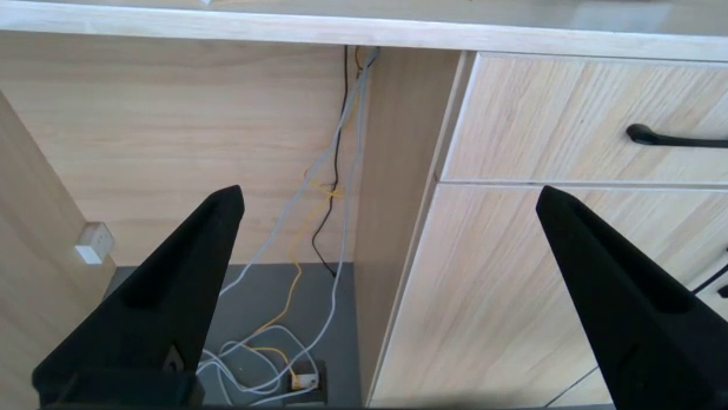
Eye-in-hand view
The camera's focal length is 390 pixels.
Pixel (563, 116) and the drawer near (554, 112): distance? Answer in mm. Write numbers in words.
Answer:
Nine millimetres
Pixel (648, 326) and pixel (696, 173): distance? Answer in mm. Write numbers in words.
Answer:
Three hundred sixty-seven millimetres
Pixel (192, 47) and pixel (626, 21): distance? Answer in mm. Write numbers in words.
Answer:
Seven hundred thirty-three millimetres
